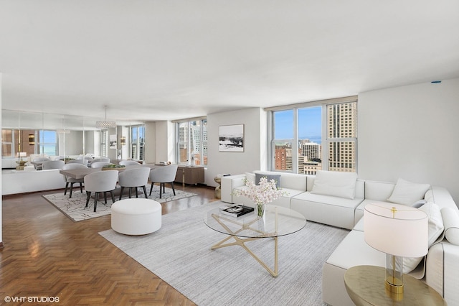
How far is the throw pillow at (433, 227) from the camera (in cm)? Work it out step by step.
Endpoints: (425, 203), (435, 241)
Physical size ≈ 30.0 cm
Apparent size = sqrt((435 - 425)^2 + (241 - 203)^2) = 39 px
Focal length ≈ 220 px
Depth = focal length * physical size / apparent size = 220 * 30.0 / 39 = 169.2 cm
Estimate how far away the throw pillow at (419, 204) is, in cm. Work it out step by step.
Endpoints: (413, 207), (425, 200)
Physical size ≈ 16.2 cm
Apparent size = sqrt((425 - 413)^2 + (207 - 200)^2) = 14 px
Depth = focal length * physical size / apparent size = 220 * 16.2 / 14 = 254.6 cm
